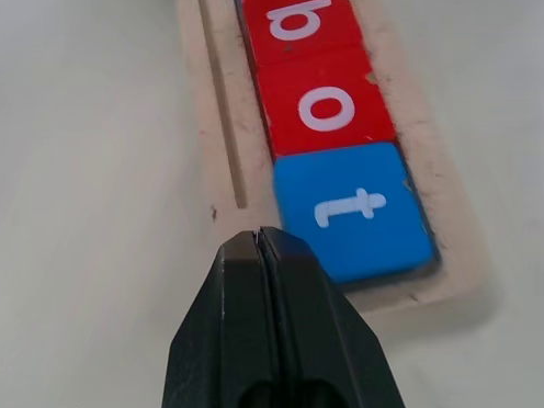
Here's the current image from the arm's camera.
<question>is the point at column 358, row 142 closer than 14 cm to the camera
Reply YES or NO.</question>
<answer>YES</answer>
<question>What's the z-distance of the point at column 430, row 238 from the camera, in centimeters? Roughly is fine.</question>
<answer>Seen from the camera, the point at column 430, row 238 lies at a depth of 10 cm.</answer>
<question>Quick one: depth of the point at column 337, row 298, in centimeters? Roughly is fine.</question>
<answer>Relative to the camera, the point at column 337, row 298 sits at a depth of 7 cm.</answer>
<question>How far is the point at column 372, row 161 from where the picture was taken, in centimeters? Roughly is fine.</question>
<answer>Measured from the camera, the point at column 372, row 161 is 10 cm away.</answer>
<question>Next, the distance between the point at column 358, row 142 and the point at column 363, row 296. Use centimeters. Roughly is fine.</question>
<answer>Measured in 3D, the distance from the point at column 358, row 142 to the point at column 363, row 296 is 4 cm.</answer>
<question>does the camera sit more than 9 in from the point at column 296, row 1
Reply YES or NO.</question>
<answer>NO</answer>
